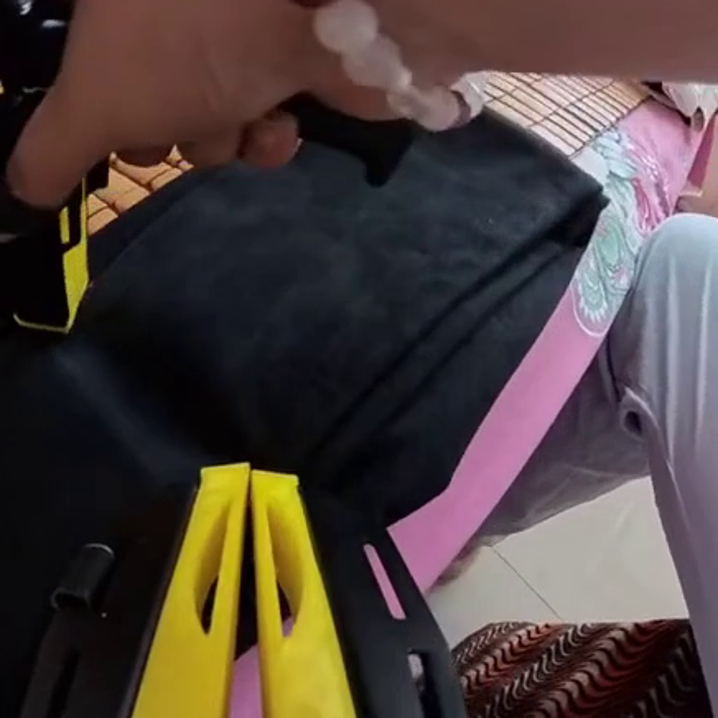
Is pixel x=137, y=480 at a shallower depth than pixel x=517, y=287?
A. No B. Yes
B
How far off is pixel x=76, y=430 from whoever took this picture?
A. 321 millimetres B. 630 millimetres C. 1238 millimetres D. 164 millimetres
D
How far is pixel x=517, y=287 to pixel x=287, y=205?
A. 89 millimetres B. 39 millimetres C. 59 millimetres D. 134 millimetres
D
